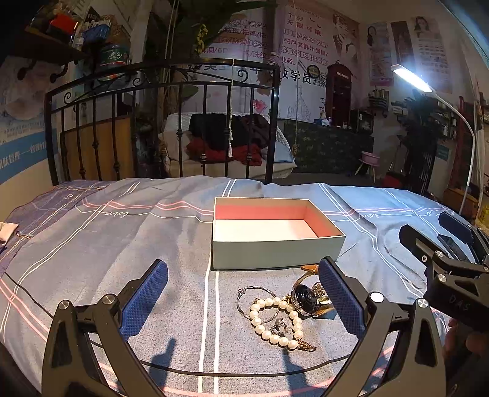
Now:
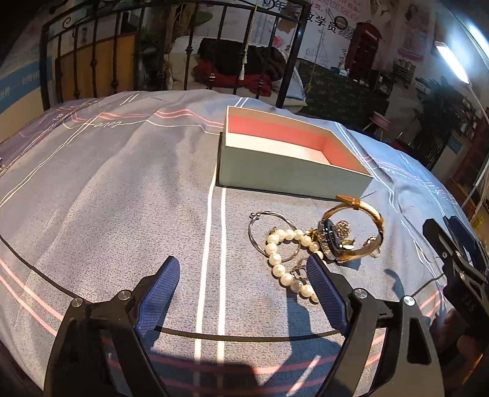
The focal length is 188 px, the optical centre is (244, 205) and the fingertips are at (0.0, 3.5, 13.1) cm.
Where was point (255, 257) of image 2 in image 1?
[242, 321]
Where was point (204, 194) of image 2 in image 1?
[202, 278]
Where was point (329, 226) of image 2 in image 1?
[302, 290]
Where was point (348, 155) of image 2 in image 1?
[324, 221]
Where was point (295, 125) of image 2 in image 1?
[276, 203]
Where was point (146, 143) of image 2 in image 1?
[152, 237]
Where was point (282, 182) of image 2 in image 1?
[265, 261]
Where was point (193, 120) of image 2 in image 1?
[189, 212]
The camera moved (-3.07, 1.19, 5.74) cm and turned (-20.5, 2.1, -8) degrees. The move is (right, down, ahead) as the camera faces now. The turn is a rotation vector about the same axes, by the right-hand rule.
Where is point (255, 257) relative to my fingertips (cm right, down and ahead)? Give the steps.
Match in image 1: (242, 321)
Lens distortion: too large to triangulate
Depth ≈ 14.6 cm
Right of the camera = (x - centre x) · depth / focal length = (255 - 244) · 14.6 / 188 = 0.9 cm
Down from the camera = (y - centre y) · depth / focal length = (257 - 205) · 14.6 / 188 = 4.0 cm
Offset = (right, down, depth) - fingertips = (0.9, 4.0, 14.6) - (0.0, 3.5, 13.1) = (0.9, 0.5, 1.5) cm
Would the fingertips close on that exact spot? maybe
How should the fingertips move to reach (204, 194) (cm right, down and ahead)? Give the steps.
Match in image 1: (202, 278)
Lens distortion: too large to triangulate
Depth ≈ 18.3 cm
Right of the camera = (x - centre x) · depth / focal length = (204 - 244) · 18.3 / 188 = -3.9 cm
Down from the camera = (y - centre y) · depth / focal length = (194 - 205) · 18.3 / 188 = -1.1 cm
Offset = (right, down, depth) - fingertips = (-3.9, -1.1, 18.3) - (0.0, 3.5, 13.1) = (-3.9, -4.6, 5.2) cm
Would the fingertips close on that exact spot? no
